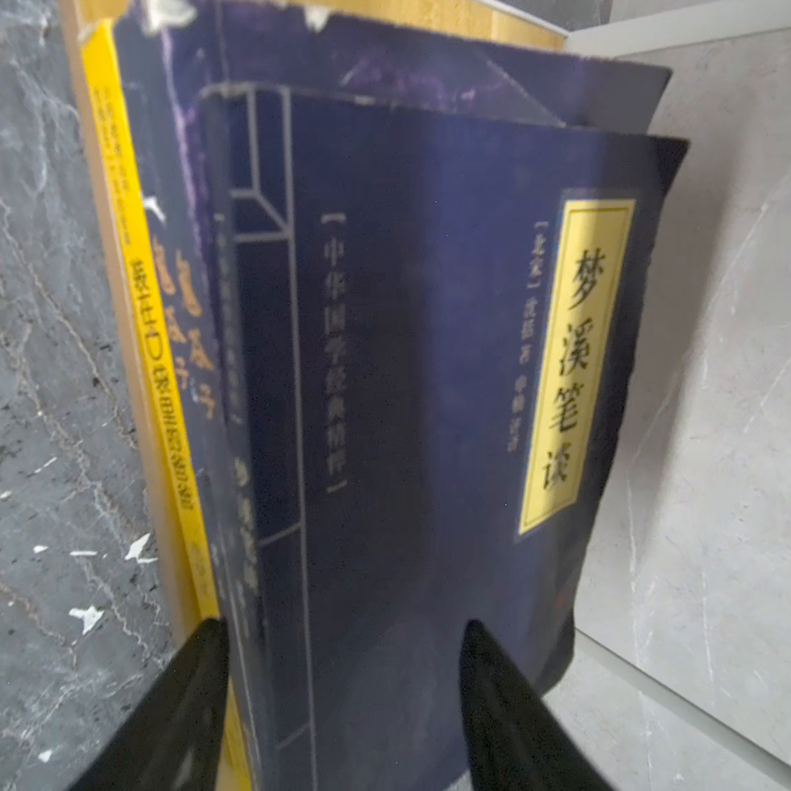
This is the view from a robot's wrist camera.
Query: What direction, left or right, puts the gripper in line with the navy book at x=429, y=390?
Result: right
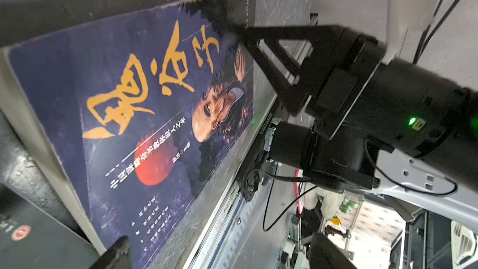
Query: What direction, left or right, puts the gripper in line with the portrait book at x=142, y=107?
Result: left
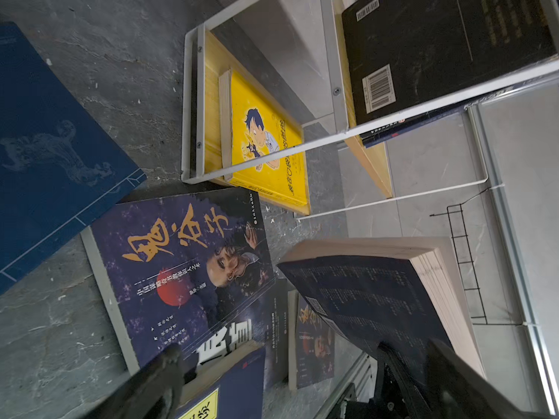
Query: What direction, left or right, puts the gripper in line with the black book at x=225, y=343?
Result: left
